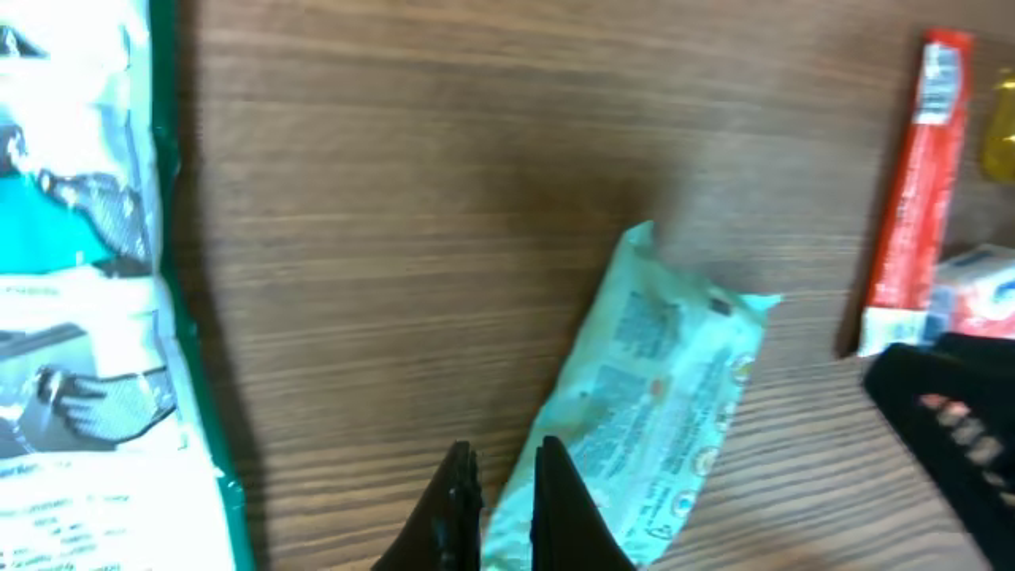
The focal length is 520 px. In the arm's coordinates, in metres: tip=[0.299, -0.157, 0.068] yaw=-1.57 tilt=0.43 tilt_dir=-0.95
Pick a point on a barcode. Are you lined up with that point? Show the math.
Barcode: pixel (942, 65)
Going straight down, the gripper lands at: (419, 339)
Error right in the image ≈ 0.224 m
Error up in the image ≈ 0.102 m
Image right, in the arm's axes = (cos(yaw), sin(yaw)) = (cos(-1.57), sin(-1.57)) = (0.001, -1.000)
Image up, in the arm's axes = (-sin(yaw), cos(yaw)) = (1.000, 0.001)
Move = error right * image right + error up * image up = 0.224 * (0.001, -1.000) + 0.102 * (1.000, 0.001) = (0.102, -0.224) m
New position = tip + move = (0.299, -0.157) + (0.102, -0.224) = (0.401, -0.381) m
Distance to move = sqrt(0.102^2 + (-0.224)^2) = 0.246 m
Lined up (within 0.02 m)? 0.246 >= 0.02, so no
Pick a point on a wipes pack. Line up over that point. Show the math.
Wipes pack: pixel (643, 402)
Going straight down, the gripper lands at: (419, 339)
Error right in the image ≈ 0.070 m
Error up in the image ≈ -0.021 m
Image right, in the arm's axes = (cos(yaw), sin(yaw)) = (cos(-1.57), sin(-1.57)) = (0.001, -1.000)
Image up, in the arm's axes = (-sin(yaw), cos(yaw)) = (1.000, 0.001)
Move = error right * image right + error up * image up = 0.070 * (0.001, -1.000) + (-0.021) * (1.000, 0.001) = (-0.021, -0.070) m
New position = tip + move = (0.299, -0.157) + (-0.021, -0.070) = (0.278, -0.227) m
Distance to move = sqrt((-0.021)^2 + (-0.070)^2) = 0.073 m
Lined up before the move (within 0.02 m)? 0.073 >= 0.02, so no
